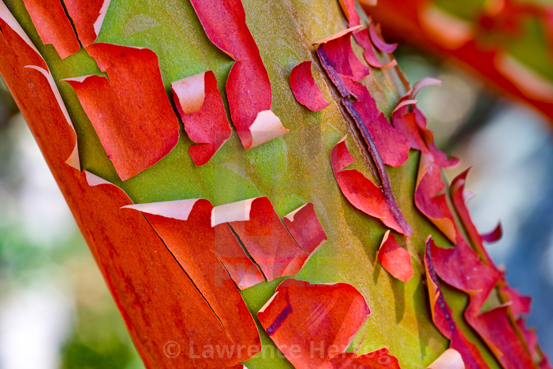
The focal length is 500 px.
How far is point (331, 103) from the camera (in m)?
0.156
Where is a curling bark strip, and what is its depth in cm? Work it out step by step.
Position in the image: (128, 107)
Edges: (108, 44), (148, 166)
Size in the image = sqrt((148 - 108)**2 + (166 - 44)**2) = 128 px
True size ~ 3.5 cm
Depth = focal length * true size / size in the image = 500 * 3.5 / 128 = 13.7 cm
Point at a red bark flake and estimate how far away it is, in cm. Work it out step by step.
Position in the image: (204, 259)
Edges: (169, 202), (258, 350)
Size in the image = sqrt((258 - 169)**2 + (350 - 202)**2) = 173 px
True size ~ 4.9 cm
Depth = focal length * true size / size in the image = 500 * 4.9 / 173 = 14.2 cm
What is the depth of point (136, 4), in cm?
13.5
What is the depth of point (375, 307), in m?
0.158
